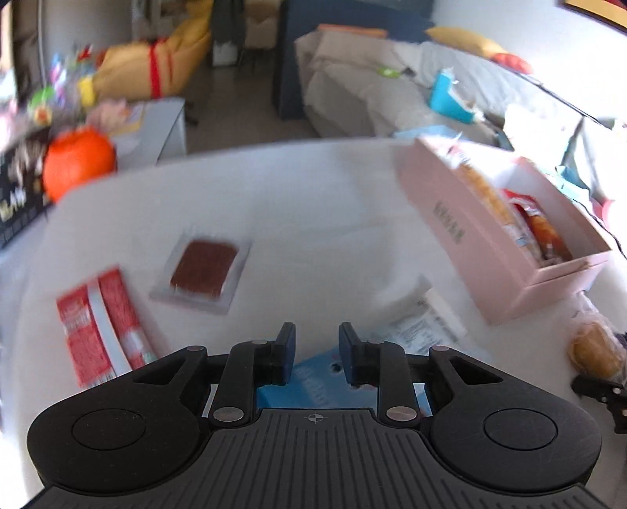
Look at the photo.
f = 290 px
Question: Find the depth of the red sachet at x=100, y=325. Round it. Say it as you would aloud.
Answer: Fifteen centimetres.

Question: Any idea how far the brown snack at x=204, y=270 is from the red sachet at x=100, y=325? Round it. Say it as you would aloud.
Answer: Nine centimetres.

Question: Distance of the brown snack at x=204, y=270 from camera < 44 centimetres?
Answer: Yes.

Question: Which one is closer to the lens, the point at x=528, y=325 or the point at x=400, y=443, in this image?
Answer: The point at x=400, y=443.

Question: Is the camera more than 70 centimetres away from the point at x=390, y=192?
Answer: No.

